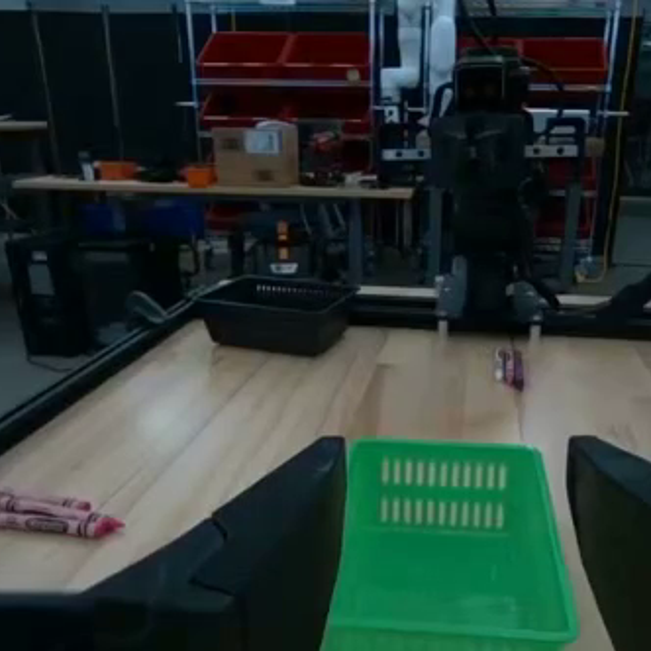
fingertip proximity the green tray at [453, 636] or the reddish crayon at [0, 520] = green tray
